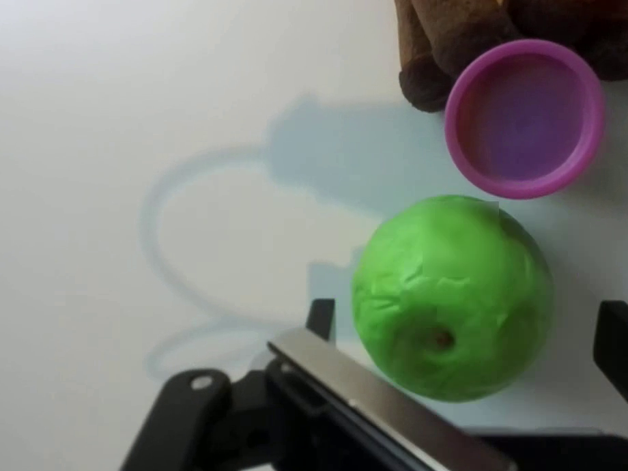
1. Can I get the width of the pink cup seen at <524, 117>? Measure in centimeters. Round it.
5 cm
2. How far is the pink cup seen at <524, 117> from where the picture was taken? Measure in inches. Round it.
6 in
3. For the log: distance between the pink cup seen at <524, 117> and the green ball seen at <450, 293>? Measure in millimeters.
62 mm
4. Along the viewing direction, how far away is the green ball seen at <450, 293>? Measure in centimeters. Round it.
15 cm
